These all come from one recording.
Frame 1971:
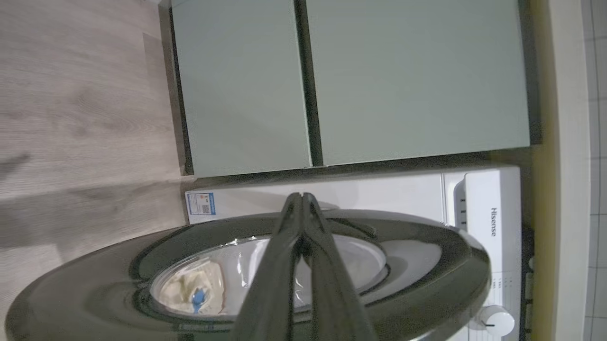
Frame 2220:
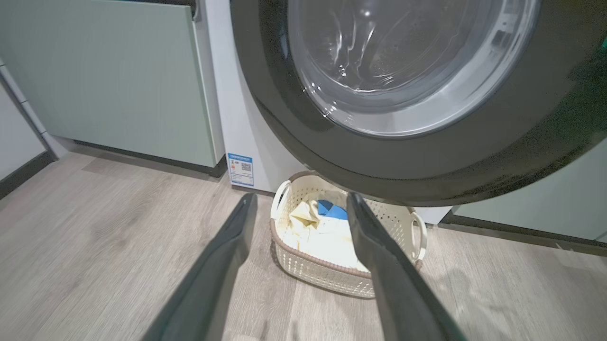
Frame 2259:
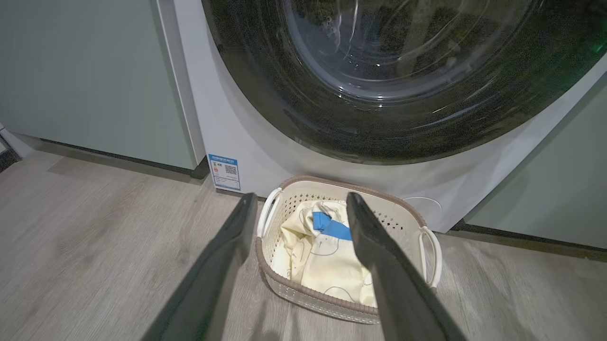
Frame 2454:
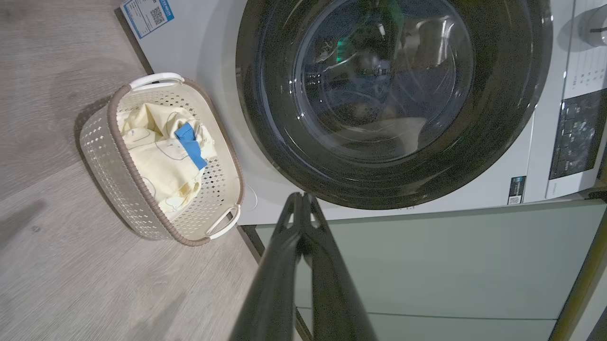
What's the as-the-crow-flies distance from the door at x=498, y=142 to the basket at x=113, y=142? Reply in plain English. Taking depth into account, the door at x=498, y=142 and the basket at x=113, y=142 are 23.0 inches apart.
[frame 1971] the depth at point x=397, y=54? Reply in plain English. The range from the camera to point x=397, y=54 is 17.0 inches.
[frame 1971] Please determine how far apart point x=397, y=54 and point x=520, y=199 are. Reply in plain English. Point x=397, y=54 and point x=520, y=199 sit about 13.3 inches from each other.
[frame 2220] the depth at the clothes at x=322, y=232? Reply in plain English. The camera's distance to the clothes at x=322, y=232 comes out to 17.6 inches.
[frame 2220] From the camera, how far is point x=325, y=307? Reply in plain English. Point x=325, y=307 sits 18.8 inches from the camera.
